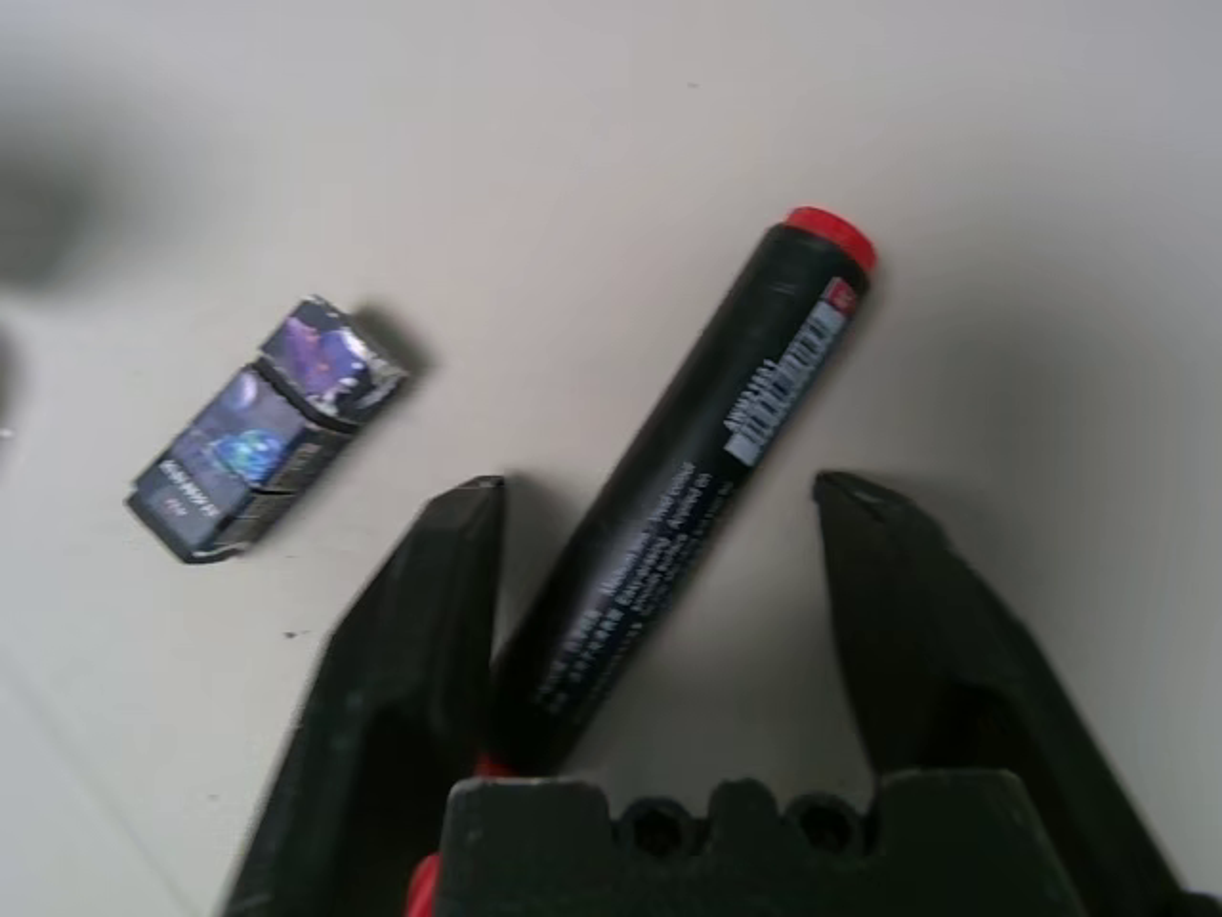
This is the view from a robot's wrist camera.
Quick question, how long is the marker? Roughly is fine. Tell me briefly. About 4 inches, I think.
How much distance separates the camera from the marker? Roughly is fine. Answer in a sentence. Its depth is about 4 inches.
